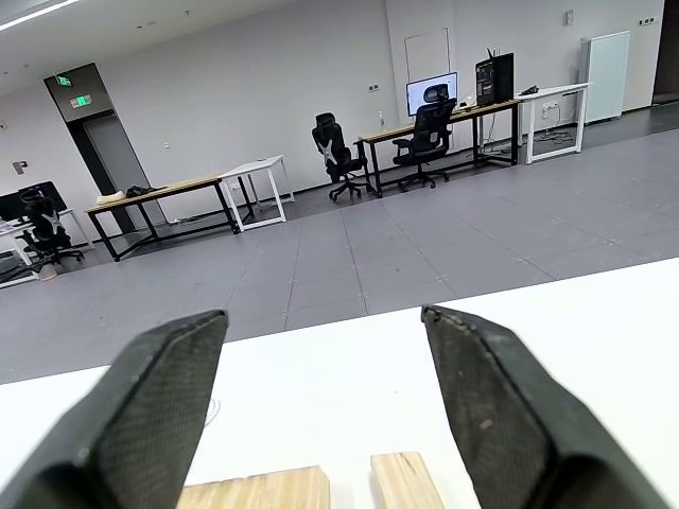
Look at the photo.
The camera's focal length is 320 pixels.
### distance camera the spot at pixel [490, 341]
roughly 6.7 cm

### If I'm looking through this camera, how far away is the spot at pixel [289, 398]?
roughly 32.9 cm

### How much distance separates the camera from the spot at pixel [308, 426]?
roughly 29.5 cm

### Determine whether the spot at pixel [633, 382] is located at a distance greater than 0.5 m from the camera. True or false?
false

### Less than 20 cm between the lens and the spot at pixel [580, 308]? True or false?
false

